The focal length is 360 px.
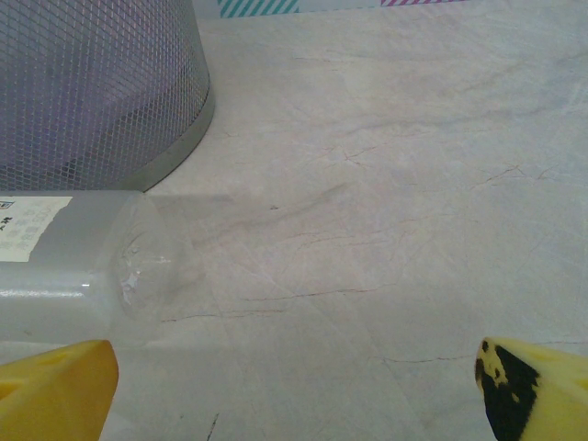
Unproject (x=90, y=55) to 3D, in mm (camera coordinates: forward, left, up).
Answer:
(162, 90, 75)

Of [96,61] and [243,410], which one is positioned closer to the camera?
[243,410]

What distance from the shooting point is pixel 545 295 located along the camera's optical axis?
0.531 ft

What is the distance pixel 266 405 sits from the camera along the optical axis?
0.475ft

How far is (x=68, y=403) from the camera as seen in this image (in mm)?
75

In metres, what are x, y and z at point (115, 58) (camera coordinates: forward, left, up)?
(0.173, 0.084, 0.079)

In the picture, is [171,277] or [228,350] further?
[171,277]

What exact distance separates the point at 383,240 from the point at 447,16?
269mm

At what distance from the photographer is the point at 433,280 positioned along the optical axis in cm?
17.2

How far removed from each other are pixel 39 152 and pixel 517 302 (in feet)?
0.779

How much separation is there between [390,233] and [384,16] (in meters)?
0.263

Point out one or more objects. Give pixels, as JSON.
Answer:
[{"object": "clear white-labelled bottle", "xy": [65, 276]}]

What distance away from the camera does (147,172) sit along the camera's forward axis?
0.723ft

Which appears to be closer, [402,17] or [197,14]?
[402,17]

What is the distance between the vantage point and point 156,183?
0.756 ft

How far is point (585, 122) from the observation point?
230 millimetres

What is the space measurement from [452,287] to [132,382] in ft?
0.493

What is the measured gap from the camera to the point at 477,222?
7.47 inches
